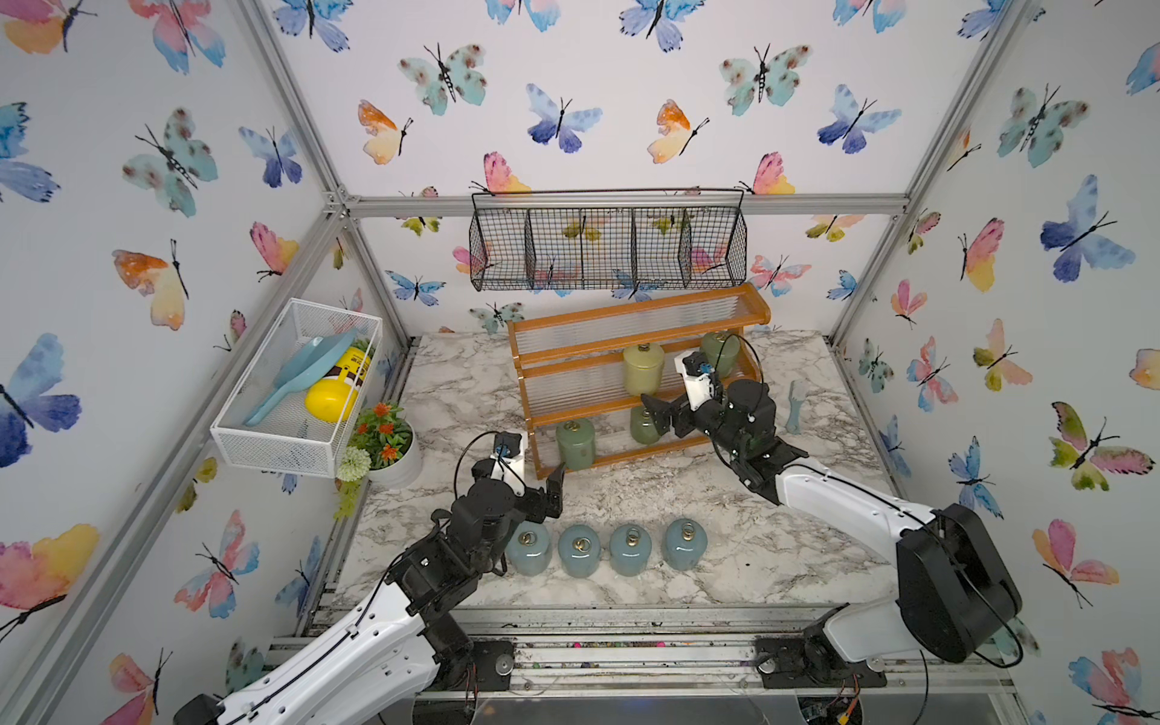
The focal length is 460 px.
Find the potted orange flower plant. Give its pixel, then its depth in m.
(383, 447), 0.868 m
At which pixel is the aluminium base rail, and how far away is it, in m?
(619, 649), 0.777 m
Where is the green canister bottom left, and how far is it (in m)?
(577, 437), 0.922 m
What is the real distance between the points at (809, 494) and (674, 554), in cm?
33.5
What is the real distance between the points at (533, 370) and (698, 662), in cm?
61.1
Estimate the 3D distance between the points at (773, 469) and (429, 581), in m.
0.457
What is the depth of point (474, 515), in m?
0.523
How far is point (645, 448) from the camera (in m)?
1.013
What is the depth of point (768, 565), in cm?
86.4
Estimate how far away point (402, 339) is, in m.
1.236
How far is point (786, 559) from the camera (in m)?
0.873
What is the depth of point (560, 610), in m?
0.832
